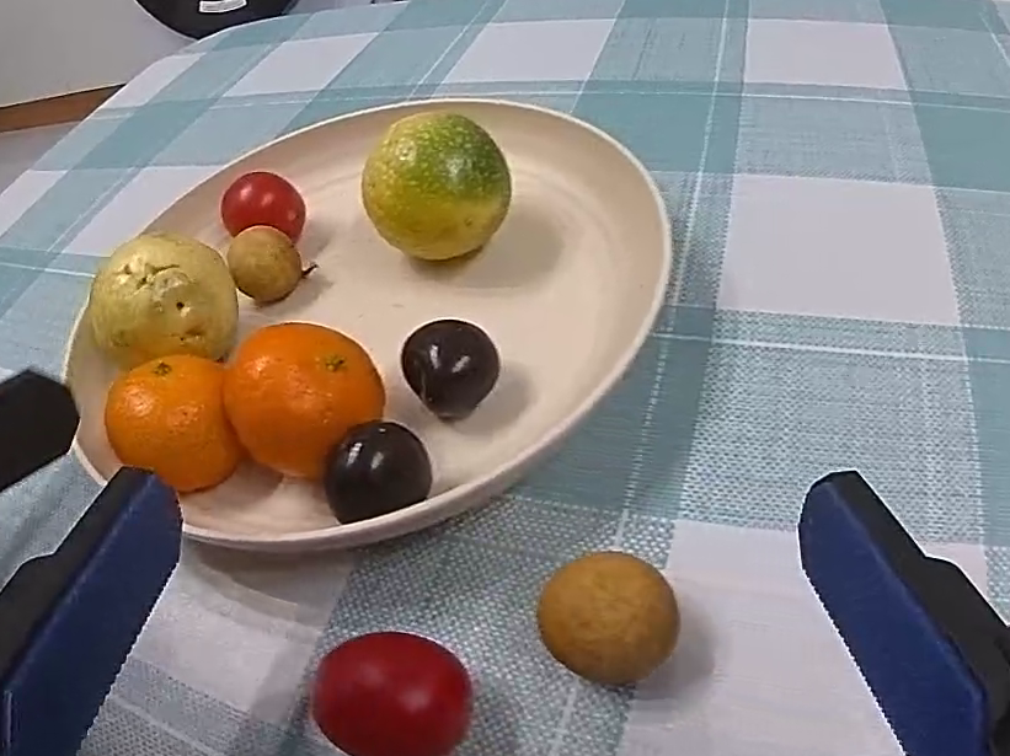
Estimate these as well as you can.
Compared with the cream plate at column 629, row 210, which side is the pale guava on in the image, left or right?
left

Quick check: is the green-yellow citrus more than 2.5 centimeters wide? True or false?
true

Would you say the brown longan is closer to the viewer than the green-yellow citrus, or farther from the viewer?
closer

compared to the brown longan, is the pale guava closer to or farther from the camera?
farther

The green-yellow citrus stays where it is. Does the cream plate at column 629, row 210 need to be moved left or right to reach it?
left

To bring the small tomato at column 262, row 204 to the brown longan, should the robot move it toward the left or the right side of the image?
right

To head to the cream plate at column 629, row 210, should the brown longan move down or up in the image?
up

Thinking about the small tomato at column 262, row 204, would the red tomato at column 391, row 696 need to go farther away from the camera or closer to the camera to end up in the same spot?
farther

